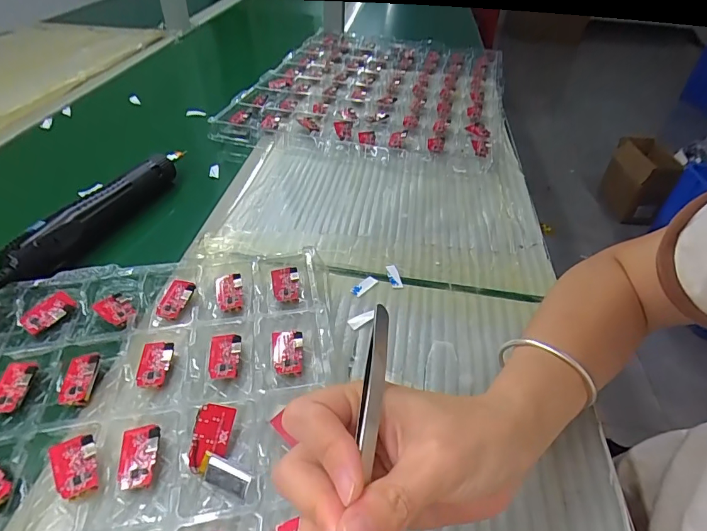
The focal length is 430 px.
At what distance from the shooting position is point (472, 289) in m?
0.380

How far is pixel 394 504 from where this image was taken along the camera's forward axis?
0.147 meters

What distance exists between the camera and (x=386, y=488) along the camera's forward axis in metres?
0.151

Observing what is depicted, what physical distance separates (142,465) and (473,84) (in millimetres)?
725

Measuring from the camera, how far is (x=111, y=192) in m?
0.420

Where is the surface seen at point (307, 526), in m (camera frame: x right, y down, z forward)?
(-0.017, 0.098, 0.162)

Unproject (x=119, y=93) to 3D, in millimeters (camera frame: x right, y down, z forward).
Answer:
(-356, -261, 659)

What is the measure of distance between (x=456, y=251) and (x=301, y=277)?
0.153 metres

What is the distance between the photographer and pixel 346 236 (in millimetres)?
424

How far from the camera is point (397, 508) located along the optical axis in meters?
0.146

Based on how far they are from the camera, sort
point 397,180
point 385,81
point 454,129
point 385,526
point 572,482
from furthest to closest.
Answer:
point 385,81, point 454,129, point 397,180, point 572,482, point 385,526

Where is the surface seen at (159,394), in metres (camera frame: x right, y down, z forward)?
(-0.130, 0.087, 0.291)

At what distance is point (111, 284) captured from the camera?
1.172 ft

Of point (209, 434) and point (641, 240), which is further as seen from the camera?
point (641, 240)

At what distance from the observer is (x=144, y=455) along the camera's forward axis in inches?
9.84

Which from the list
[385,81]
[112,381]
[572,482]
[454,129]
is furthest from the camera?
[385,81]

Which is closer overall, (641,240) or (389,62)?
(641,240)

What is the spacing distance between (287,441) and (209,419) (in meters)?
0.049

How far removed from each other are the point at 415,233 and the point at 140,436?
28.8 centimetres

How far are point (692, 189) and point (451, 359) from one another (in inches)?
63.97

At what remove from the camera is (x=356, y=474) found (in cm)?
15.0

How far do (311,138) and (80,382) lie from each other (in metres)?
0.383

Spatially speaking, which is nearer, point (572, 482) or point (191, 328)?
point (572, 482)
